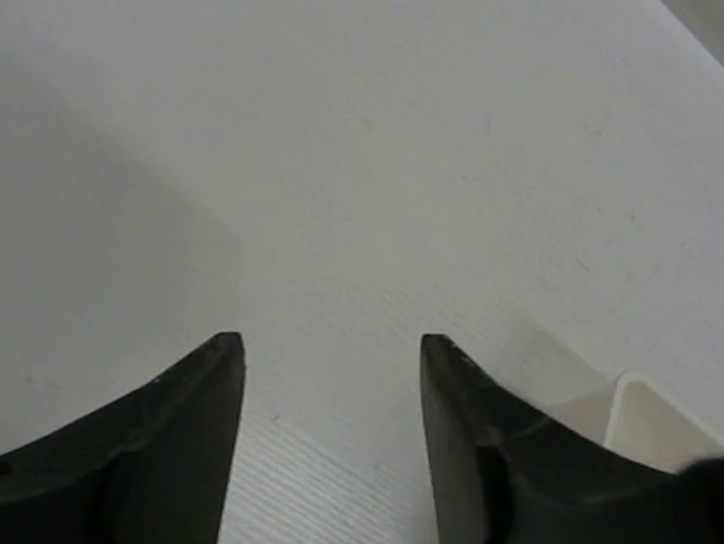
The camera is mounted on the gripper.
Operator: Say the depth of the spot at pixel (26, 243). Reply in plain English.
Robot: Looks like 9.5 inches.
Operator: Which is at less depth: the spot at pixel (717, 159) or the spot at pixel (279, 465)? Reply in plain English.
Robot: Going with the spot at pixel (279, 465).
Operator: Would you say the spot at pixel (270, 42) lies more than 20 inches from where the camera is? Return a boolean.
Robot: false
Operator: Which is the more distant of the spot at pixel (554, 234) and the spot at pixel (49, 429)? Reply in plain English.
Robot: It's the spot at pixel (554, 234).
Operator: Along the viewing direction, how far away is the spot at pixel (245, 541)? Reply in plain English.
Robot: About 9.7 inches.
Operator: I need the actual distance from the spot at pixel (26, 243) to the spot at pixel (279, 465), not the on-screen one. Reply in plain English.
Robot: My estimate is 4.9 inches.
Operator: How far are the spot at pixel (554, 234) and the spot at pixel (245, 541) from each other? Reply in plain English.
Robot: roughly 9.2 inches
